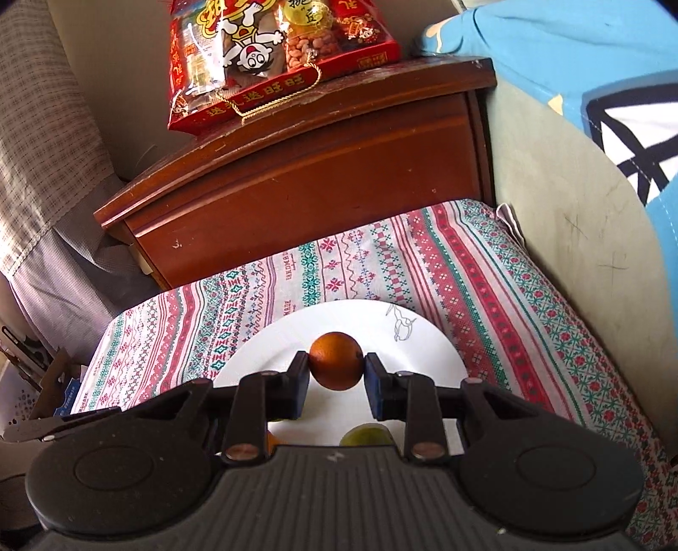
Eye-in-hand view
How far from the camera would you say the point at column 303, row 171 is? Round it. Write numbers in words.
Twelve inches.
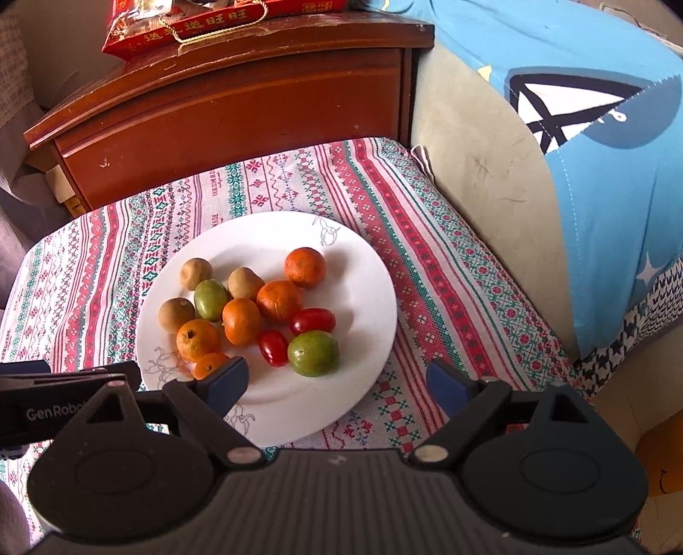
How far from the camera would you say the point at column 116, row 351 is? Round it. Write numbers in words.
Nine inches.
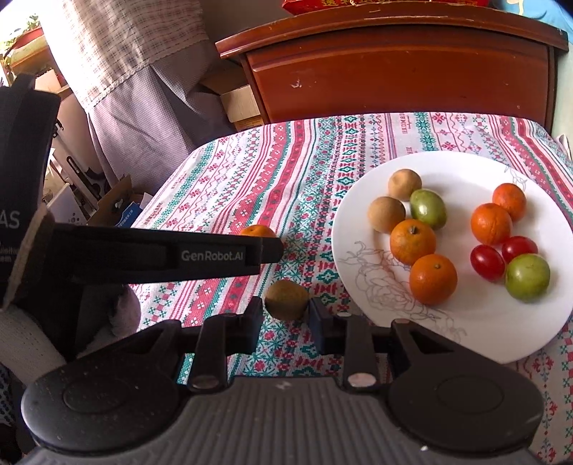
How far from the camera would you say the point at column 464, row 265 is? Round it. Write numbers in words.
Six inches.
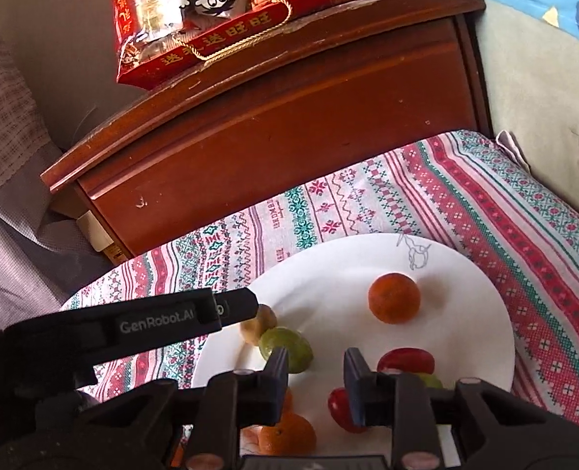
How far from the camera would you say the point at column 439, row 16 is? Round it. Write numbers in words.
Ten inches.
